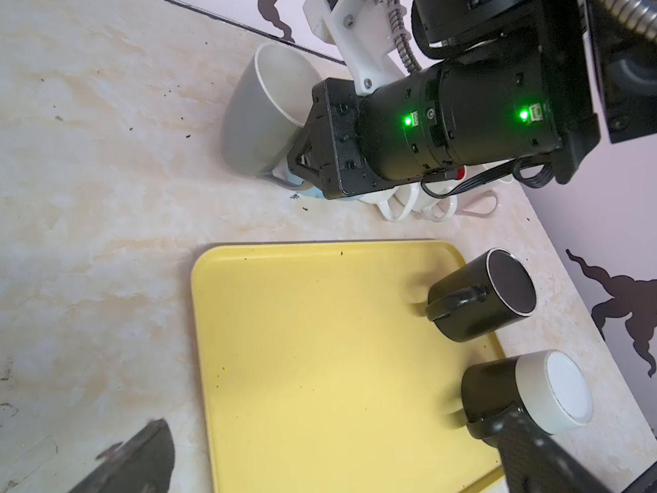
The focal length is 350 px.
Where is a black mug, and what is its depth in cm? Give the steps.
Location: (480, 298)
Endpoints: (436, 326), (526, 272)
Size in pixels = sqrt((526 - 436)**2 + (326 - 272)**2) = 105 px
Real size ~ 11.9 cm
Distance = focal length * real size / size in pixels = 350 * 11.9 / 105 = 39.7 cm
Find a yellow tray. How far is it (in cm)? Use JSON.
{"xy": [346, 458], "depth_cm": 30.8}
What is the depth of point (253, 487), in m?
0.264
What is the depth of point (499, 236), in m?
0.612
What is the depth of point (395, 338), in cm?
39.6
